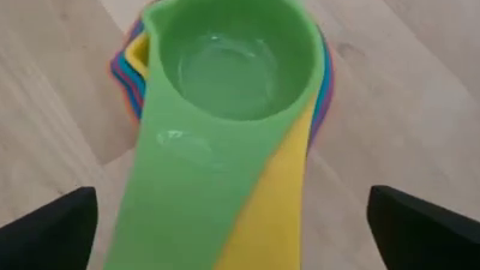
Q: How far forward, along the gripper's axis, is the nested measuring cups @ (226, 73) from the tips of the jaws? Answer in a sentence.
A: The along-axis distance from the fingertips to the nested measuring cups @ (226, 73) works out to 2.0 inches.
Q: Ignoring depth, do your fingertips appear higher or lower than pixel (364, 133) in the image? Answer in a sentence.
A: In the image, the fingertips appear lower than pixel (364, 133).
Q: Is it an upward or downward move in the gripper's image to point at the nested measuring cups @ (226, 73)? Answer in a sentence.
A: For the jaws to point directly at the nested measuring cups @ (226, 73), the camera frame direction is up.
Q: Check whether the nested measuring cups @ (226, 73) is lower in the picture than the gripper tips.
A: No.
